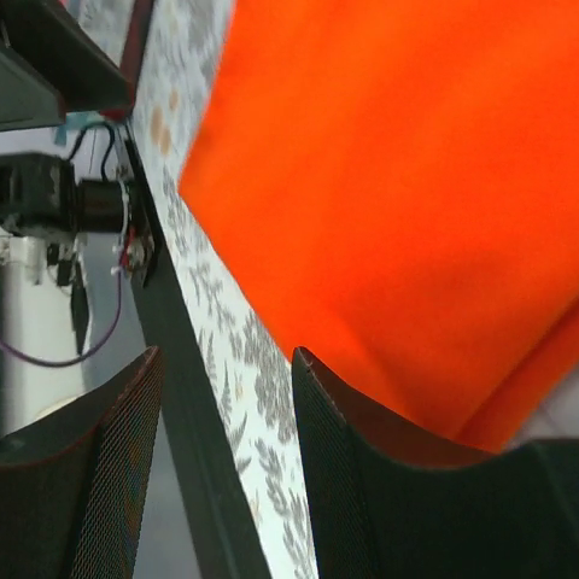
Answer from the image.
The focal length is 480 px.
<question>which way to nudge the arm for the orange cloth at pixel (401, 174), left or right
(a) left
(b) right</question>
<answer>b</answer>
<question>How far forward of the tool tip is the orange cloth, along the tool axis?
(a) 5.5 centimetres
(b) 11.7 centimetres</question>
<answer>a</answer>
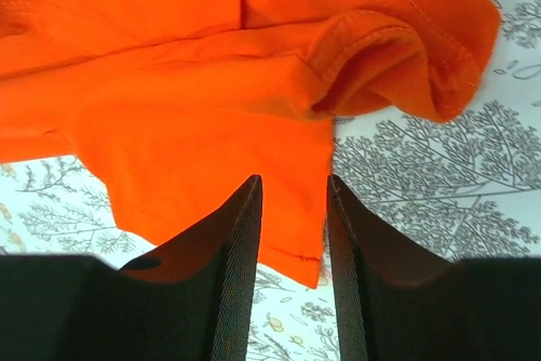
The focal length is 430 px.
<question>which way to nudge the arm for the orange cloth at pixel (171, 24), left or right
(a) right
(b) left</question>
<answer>b</answer>
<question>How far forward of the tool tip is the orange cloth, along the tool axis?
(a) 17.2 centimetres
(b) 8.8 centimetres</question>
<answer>b</answer>
